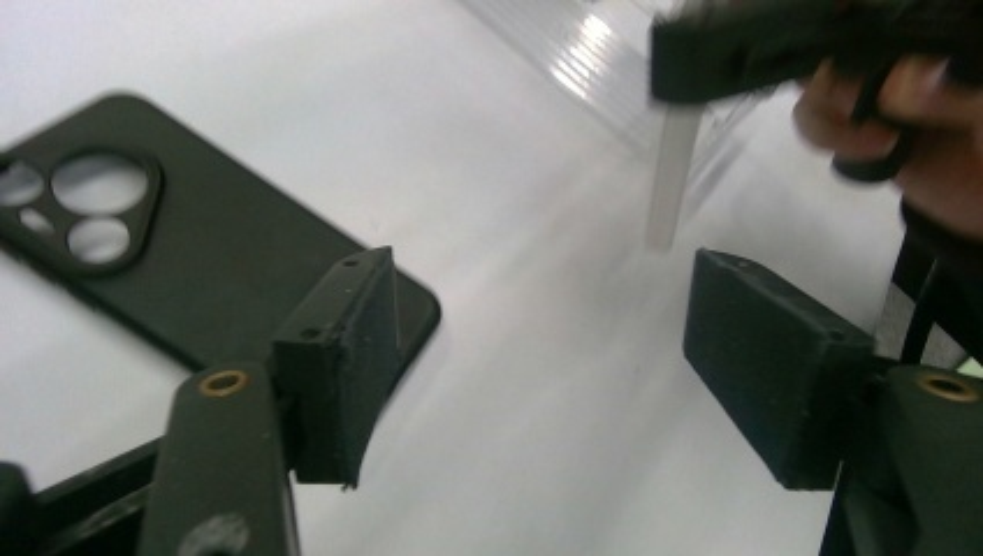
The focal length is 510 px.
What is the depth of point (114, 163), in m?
0.19
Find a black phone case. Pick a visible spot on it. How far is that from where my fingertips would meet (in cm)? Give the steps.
Where the fingertips would meet: pixel (536, 287), depth: about 11.2 cm
Black phone case: pixel (230, 253), depth: about 18.8 cm
Forward = object depth - fingertip depth = 18.8 - 11.2 = 7.6 cm
Right of the fingertips: about -10.8 cm
Down from the fingertips: about -1.1 cm
Straight-line distance = sqrt(forward^2 + right^2 + down^2) = sqrt(7.6^2 + (-10.8)^2 + (-1.1)^2) = 13.3 cm
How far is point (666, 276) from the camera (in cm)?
27.6
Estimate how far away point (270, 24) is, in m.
0.26
